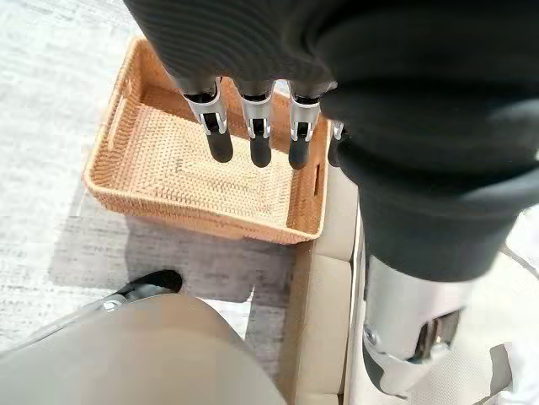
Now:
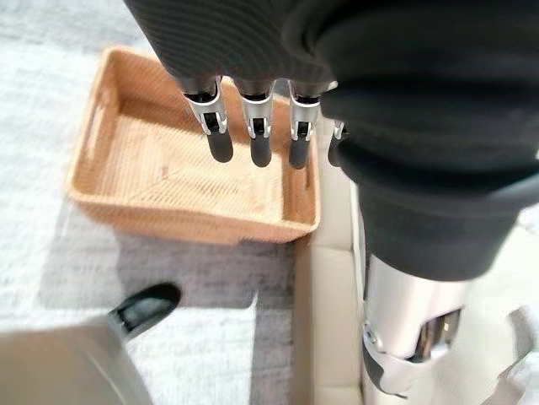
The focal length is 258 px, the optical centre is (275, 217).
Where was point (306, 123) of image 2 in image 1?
on the gripper
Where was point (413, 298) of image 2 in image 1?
on the gripper
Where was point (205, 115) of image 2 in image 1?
on the gripper
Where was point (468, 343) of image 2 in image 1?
hidden
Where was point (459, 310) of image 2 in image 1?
on the gripper
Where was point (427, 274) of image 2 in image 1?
on the gripper
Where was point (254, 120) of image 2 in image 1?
on the gripper
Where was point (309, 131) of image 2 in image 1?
on the gripper
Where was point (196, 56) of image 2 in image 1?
on the gripper
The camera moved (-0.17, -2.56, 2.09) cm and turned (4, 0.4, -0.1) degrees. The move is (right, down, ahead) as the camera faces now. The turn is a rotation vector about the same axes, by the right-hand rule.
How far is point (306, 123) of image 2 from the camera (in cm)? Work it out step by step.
In image 1: it moves with the camera, so can't triangulate
Depth by eye ≈ 14.5 cm
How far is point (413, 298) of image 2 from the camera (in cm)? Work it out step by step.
In image 1: it moves with the camera, so can't triangulate
Depth by eye ≈ 6.6 cm
